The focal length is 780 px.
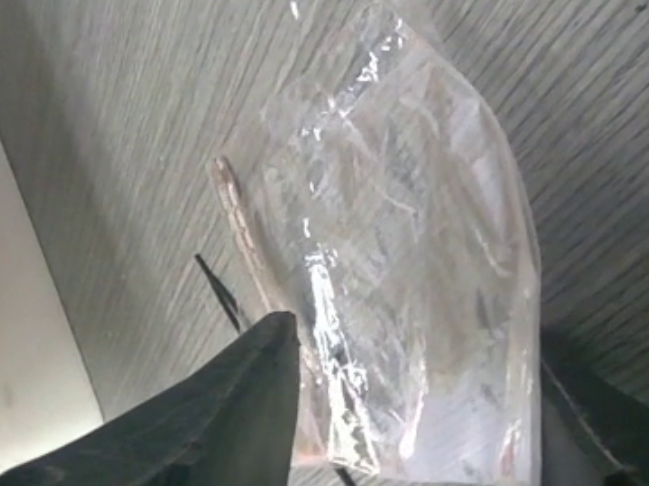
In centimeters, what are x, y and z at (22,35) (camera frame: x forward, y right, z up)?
(32.7, -11.9, 8.3)

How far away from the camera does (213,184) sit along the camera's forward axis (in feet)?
0.749

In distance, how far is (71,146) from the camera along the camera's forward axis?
0.318 meters

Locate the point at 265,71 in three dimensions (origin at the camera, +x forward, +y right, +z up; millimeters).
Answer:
(192, -14, 42)

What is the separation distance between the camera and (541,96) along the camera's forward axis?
12.7cm

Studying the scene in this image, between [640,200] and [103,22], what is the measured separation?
198mm

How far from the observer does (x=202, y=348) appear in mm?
269

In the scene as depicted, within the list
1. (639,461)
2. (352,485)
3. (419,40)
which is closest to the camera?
(639,461)

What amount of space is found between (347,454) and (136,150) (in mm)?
134

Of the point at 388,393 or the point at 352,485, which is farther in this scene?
the point at 352,485

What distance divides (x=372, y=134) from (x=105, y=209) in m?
0.177

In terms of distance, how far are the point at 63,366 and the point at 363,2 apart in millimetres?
281

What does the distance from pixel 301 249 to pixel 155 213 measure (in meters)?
0.100

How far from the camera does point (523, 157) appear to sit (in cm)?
13.4

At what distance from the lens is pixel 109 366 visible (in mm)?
357

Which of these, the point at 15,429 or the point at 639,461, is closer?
the point at 639,461

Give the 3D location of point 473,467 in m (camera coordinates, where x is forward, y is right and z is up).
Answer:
(0.146, 0.029, -0.043)

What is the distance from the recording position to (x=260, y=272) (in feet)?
0.668

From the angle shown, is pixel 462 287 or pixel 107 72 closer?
pixel 462 287

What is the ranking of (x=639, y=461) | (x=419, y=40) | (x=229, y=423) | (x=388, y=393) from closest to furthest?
(x=639, y=461)
(x=229, y=423)
(x=419, y=40)
(x=388, y=393)

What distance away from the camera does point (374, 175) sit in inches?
6.15

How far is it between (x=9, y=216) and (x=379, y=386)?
270mm

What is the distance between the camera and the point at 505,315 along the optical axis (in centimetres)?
13.4
